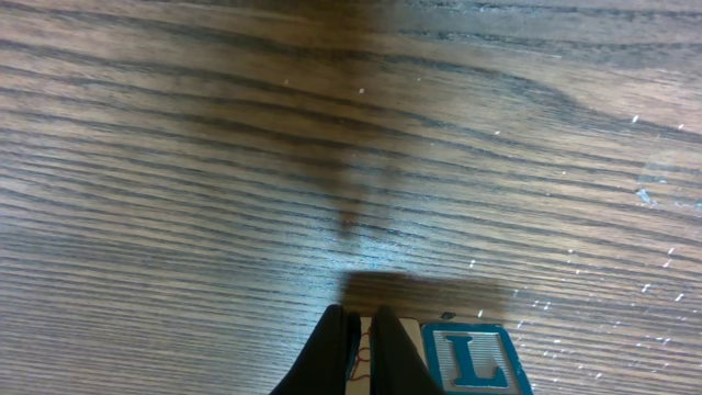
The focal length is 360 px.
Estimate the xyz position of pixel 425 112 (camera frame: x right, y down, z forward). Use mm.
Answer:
(19, -22, 93)

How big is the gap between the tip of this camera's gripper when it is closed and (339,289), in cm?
2.7

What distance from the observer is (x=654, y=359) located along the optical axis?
0.133 m

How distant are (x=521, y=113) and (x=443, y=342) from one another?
77 millimetres

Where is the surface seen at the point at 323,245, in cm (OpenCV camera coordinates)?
(-0.9, 1.5, 11.3)

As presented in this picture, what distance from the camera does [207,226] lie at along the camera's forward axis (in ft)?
0.366

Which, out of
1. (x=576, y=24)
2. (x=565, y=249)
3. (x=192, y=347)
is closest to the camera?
(x=576, y=24)

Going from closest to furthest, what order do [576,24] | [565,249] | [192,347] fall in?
[576,24] → [565,249] → [192,347]

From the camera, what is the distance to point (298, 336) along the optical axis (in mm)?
133

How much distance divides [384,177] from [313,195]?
0.071 feet

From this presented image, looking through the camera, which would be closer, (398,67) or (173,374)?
(398,67)

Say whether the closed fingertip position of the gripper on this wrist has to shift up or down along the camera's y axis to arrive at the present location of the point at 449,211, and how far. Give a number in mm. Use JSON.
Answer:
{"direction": "up", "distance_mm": 30}

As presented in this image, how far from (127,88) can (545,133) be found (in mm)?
111

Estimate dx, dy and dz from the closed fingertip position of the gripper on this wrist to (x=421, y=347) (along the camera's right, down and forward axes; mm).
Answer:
(24, 15, 22)

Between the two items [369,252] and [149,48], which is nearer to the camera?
[149,48]

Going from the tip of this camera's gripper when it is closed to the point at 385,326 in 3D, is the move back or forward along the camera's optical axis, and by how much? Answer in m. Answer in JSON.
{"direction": "back", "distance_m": 0.017}

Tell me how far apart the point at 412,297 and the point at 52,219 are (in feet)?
0.394

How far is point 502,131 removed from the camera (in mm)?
94

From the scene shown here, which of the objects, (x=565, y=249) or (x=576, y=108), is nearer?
(x=576, y=108)

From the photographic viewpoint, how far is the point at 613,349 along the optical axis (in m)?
0.131

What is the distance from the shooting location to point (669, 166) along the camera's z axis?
3.83 inches

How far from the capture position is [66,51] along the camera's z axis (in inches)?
3.47

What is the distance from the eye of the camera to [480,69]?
0.287 feet

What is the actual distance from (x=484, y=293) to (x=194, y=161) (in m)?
0.101

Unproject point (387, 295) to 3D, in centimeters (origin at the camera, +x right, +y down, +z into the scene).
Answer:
(1.2, 3.3, 12.2)

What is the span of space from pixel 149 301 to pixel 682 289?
0.600ft

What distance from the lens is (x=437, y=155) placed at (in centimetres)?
9.8
